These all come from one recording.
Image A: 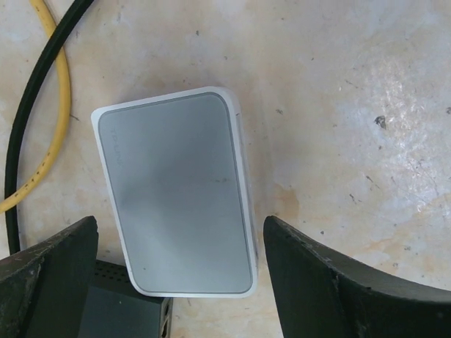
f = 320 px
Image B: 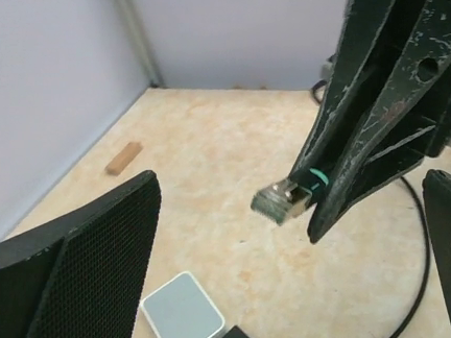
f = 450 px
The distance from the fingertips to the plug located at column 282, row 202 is 0.008 m.
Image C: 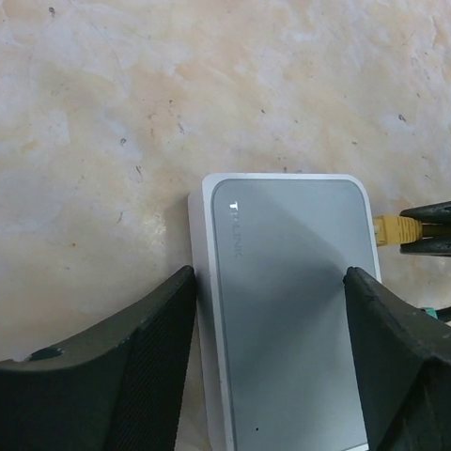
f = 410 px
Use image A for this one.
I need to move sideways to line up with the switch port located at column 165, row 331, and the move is 0.011 m to the left.
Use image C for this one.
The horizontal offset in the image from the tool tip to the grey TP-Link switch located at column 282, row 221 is 0.003 m to the right.
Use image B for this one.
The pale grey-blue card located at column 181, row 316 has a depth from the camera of 0.523 m.
